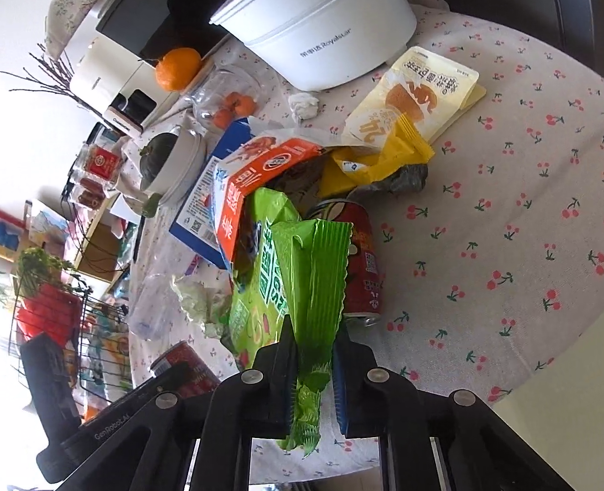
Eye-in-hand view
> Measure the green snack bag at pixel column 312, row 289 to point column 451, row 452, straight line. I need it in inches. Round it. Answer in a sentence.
Measured point to point, the green snack bag at pixel column 312, row 289 and point column 451, row 452 are 3 in apart.
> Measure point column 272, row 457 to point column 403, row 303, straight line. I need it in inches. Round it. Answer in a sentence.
Measured point to point, point column 272, row 457 and point column 403, row 303 are 7 in apart.
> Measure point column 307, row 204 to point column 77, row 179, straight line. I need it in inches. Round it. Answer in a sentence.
Measured point to point, point column 307, row 204 and point column 77, row 179 are 35 in apart.
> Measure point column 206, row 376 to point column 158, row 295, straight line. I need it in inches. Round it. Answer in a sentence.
Measured point to point, point column 206, row 376 and point column 158, row 295 are 8 in apart.
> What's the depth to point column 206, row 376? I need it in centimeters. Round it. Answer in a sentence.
The camera is separated from point column 206, row 376 by 22 cm.
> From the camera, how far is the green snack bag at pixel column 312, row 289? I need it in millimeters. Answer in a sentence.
The estimated depth of the green snack bag at pixel column 312, row 289 from the camera is 100 mm.
